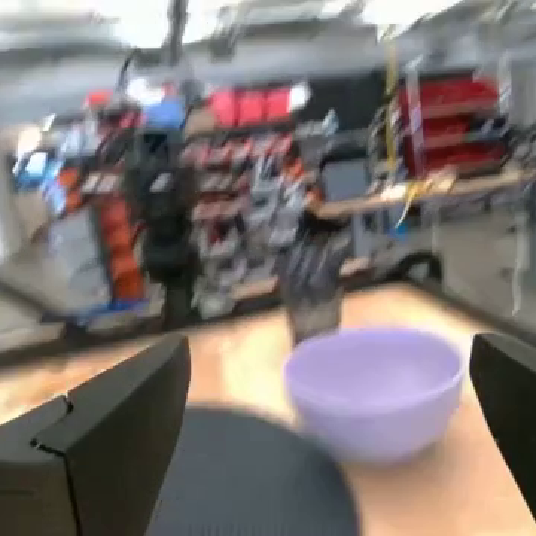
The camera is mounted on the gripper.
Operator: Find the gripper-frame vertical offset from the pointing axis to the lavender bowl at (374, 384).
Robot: 20.4 cm down
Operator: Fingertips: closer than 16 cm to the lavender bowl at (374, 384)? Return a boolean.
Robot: False
